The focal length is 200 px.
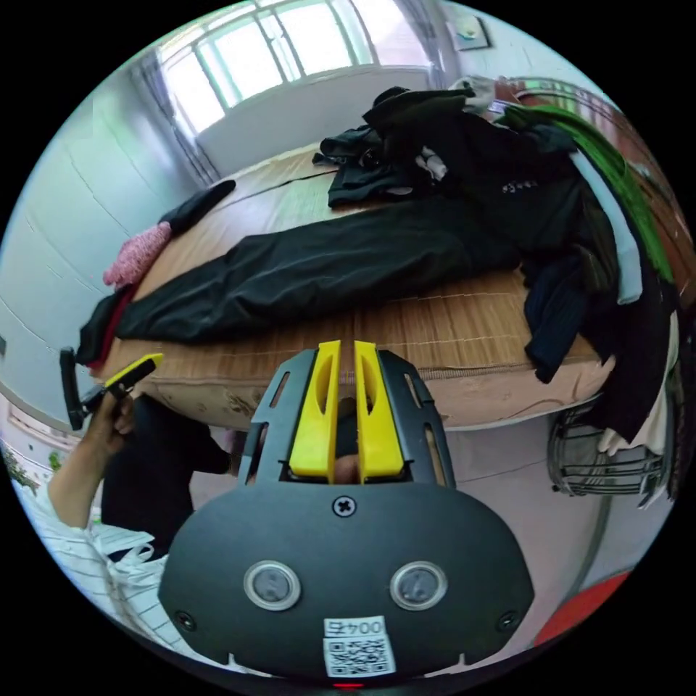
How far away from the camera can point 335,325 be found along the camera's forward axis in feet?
1.127

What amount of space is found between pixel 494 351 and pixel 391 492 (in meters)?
0.302

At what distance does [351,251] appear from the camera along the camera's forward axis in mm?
360

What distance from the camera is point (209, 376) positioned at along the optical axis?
359 mm

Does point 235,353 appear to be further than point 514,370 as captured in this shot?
Yes

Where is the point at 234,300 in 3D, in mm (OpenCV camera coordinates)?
(-208, -100, 338)

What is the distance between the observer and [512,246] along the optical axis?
1.005 ft

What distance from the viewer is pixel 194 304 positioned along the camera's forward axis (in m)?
0.421

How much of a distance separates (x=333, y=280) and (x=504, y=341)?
29.2cm

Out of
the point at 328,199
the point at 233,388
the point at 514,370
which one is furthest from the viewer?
the point at 328,199

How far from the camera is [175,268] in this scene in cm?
64.4

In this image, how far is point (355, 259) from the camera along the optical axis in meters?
0.347

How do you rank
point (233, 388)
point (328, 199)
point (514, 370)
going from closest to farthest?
point (514, 370) → point (233, 388) → point (328, 199)

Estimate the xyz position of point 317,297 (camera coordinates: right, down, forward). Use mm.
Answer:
(-45, -91, 315)

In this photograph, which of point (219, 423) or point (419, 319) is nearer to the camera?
point (419, 319)

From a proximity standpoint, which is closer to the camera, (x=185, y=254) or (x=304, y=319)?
(x=304, y=319)

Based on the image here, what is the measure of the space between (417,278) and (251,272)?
1.151ft

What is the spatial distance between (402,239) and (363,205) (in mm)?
264

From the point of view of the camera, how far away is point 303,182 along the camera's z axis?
696 mm

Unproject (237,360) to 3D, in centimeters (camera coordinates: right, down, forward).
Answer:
(-20.8, 1.2, 35.7)

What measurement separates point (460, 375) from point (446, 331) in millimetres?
73

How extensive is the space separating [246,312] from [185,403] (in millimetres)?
315

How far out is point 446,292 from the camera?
1.062ft
